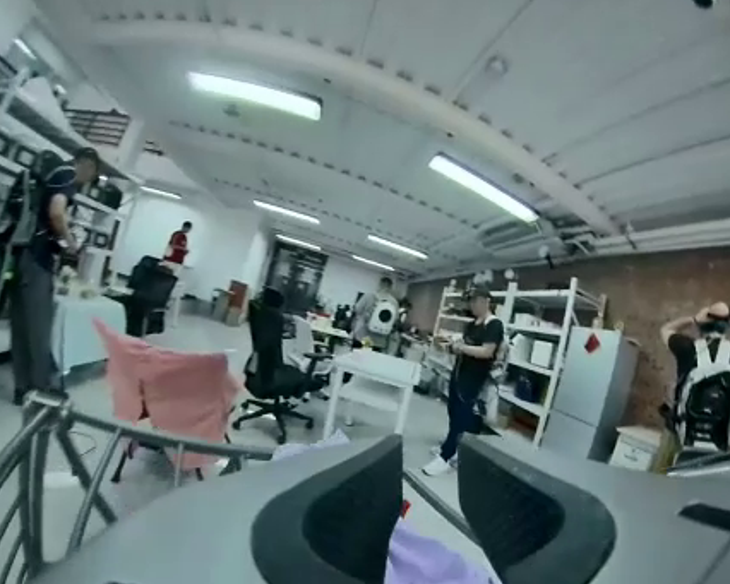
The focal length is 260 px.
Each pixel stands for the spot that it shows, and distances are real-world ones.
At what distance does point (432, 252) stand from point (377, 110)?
3.381 metres

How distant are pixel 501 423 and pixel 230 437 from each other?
2736 mm

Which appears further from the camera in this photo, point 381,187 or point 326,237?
point 326,237

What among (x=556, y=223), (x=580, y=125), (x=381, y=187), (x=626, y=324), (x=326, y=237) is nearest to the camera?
(x=580, y=125)

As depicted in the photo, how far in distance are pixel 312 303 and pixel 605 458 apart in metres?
5.314

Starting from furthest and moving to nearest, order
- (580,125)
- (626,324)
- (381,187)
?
(381,187)
(626,324)
(580,125)

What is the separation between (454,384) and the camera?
6.512ft

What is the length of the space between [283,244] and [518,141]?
182.15 inches

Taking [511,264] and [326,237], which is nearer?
[511,264]

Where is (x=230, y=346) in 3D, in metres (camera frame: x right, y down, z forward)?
(-2.127, 0.815, 3.929)

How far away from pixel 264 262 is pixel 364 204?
241.6 centimetres

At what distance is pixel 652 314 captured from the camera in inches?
60.33

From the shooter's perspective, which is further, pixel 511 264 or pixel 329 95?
pixel 511 264

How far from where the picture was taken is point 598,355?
158.8 centimetres

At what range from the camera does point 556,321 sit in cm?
272.2

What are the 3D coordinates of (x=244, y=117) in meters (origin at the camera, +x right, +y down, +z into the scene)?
(-1.497, -2.050, 2.764)

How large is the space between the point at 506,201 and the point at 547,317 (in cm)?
182.5

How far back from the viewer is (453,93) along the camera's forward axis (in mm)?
1635

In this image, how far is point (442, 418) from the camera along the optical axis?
3024 millimetres

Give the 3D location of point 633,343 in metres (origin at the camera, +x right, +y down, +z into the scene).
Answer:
(2.340, 0.420, 1.488)

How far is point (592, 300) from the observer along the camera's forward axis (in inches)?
81.63

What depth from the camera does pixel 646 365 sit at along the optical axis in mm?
1456

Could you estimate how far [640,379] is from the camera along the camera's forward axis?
1.487 m
